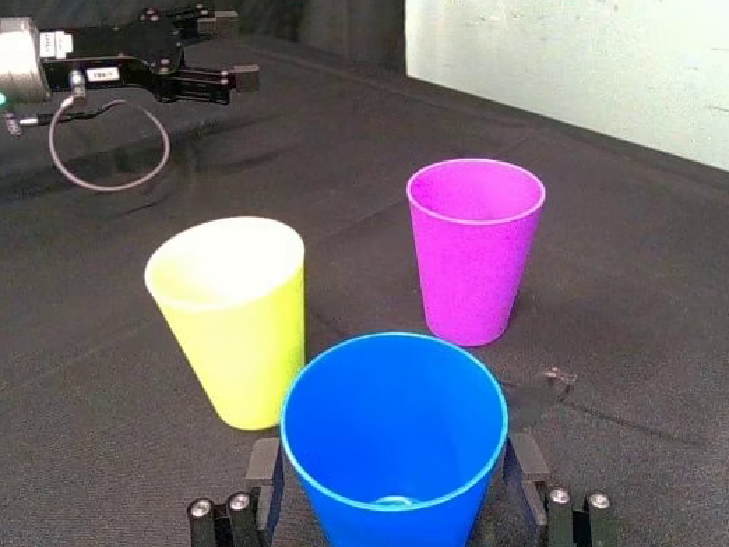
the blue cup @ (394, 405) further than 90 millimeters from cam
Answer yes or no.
yes
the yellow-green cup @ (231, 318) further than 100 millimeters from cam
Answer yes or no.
yes
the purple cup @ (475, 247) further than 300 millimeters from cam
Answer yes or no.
no
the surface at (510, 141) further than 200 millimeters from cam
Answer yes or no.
yes
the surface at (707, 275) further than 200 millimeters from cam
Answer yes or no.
yes
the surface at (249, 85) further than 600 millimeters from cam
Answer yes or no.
no
